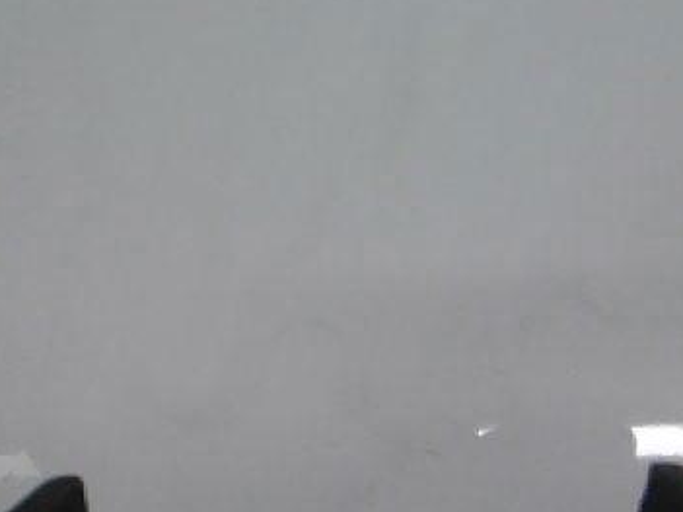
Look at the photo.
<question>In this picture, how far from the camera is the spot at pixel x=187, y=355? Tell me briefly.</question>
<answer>In this image, the depth of the spot at pixel x=187, y=355 is roughly 344mm.</answer>
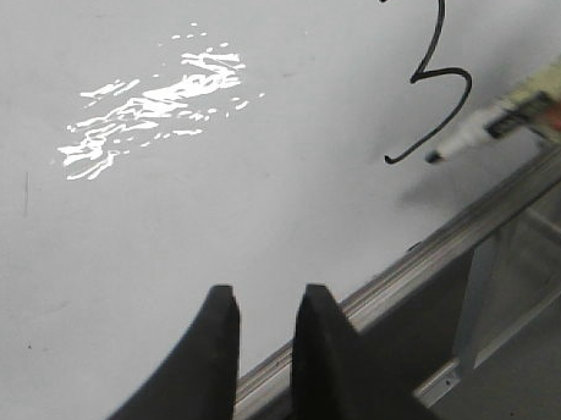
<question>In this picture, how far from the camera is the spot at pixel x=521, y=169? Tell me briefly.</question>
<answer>In this image, the depth of the spot at pixel x=521, y=169 is roughly 349mm.</answer>
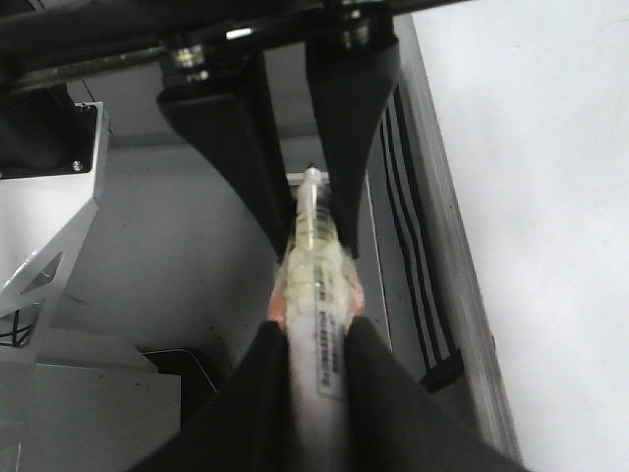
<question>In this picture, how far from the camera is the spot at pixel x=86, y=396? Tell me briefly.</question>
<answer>In this image, the depth of the spot at pixel x=86, y=396 is roughly 602mm.</answer>
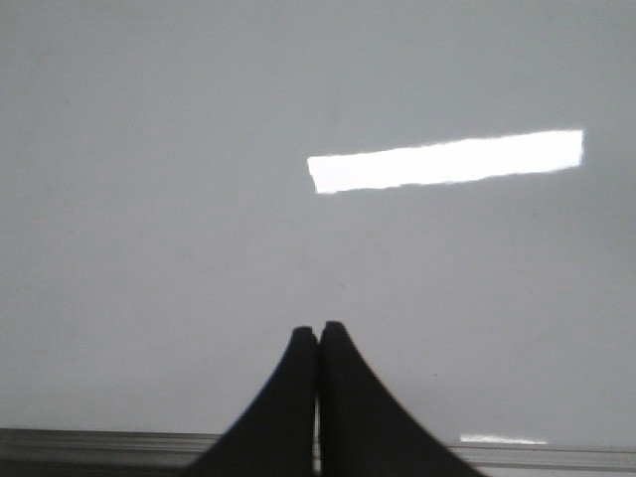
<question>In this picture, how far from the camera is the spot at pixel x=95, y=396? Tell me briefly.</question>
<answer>In this image, the depth of the spot at pixel x=95, y=396 is roughly 311mm.</answer>
